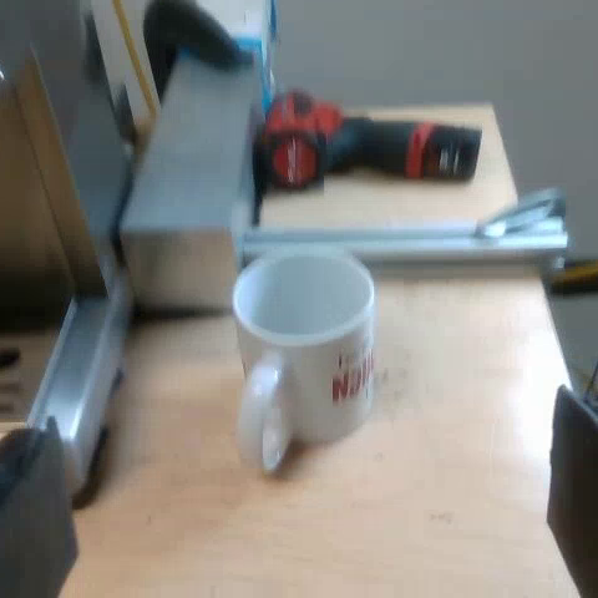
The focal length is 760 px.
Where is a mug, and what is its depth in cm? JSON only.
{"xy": [304, 349], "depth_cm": 40.5}
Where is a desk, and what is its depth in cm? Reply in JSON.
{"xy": [445, 498], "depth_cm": 43.3}
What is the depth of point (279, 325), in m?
0.482
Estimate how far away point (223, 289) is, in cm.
54.4
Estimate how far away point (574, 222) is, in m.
1.486
